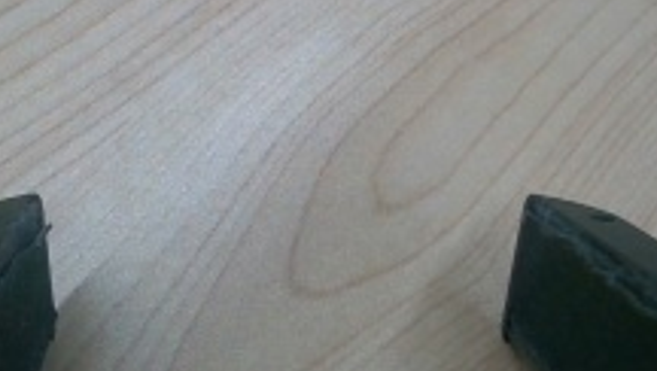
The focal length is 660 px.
Operator: Please verify whether the lens is less than 6 centimeters from pixel (606,177). Return JSON.
Robot: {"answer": false}
Operator: which of pixel (433,332) and pixel (597,1) does the camera see from farther away
Return JSON.
Robot: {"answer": "pixel (597,1)"}
Operator: How much distance separates the camera from pixel (220,50)? [centimeters] Return JSON.
Robot: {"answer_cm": 13.0}
Operator: Estimate how far from the lens pixel (95,336) is. [centimeters] Return JSON.
Robot: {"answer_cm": 10.1}
Operator: Quick sanity check: pixel (336,272) more than 6 centimeters out from the camera? Return JSON.
Robot: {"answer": true}
Operator: Please tell me the depth of pixel (284,183) as seen from the camera. [centimeters] Return JSON.
Robot: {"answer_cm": 12.0}
